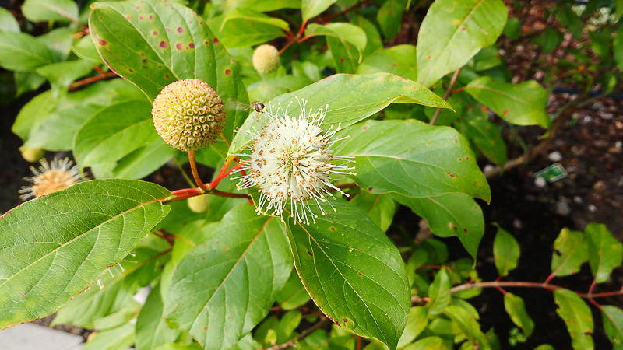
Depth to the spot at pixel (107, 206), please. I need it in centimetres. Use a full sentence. From the lens, the spot at pixel (107, 206) is about 10.9 cm away.
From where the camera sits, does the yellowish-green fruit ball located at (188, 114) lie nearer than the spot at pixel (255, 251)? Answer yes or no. Yes.
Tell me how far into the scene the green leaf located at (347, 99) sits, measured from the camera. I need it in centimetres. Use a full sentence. The distance between the lens and the green leaf located at (347, 99) is 11.9 cm.
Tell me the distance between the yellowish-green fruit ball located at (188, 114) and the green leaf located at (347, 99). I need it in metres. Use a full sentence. From the yellowish-green fruit ball located at (188, 114) to the green leaf located at (347, 99) it is 0.045 m.
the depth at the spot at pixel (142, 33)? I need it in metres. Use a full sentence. Measured from the camera, the spot at pixel (142, 33) is 0.133 m away.
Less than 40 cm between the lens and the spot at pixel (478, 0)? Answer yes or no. Yes.
